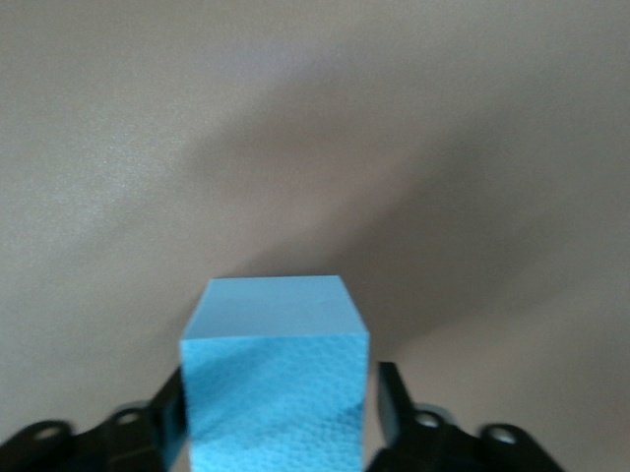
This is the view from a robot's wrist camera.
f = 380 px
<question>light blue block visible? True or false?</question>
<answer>true</answer>
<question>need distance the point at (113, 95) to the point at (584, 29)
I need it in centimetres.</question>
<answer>20.2 cm</answer>
